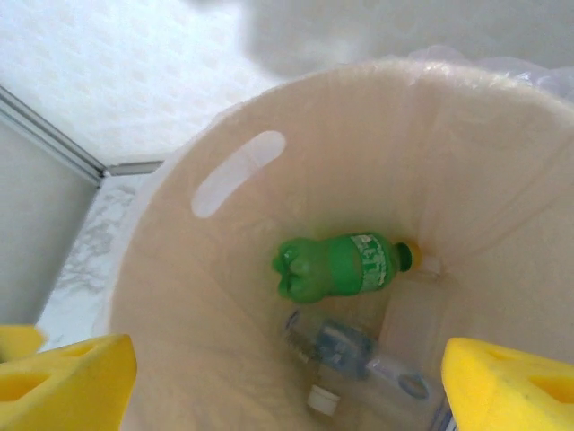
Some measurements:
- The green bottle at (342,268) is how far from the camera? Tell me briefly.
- The camera is 32.6 centimeters from the green bottle at (342,268).
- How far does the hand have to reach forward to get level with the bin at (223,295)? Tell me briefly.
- 16.9 centimeters ahead.
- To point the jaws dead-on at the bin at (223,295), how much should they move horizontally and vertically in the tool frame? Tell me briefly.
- Move 5.5 centimeters left and 10.9 centimeters down.
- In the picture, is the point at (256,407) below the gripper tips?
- Yes.
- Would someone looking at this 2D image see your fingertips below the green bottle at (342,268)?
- Yes.
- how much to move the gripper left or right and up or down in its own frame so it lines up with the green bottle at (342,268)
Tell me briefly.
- Shift 4.8 centimeters right and 10.6 centimeters down.
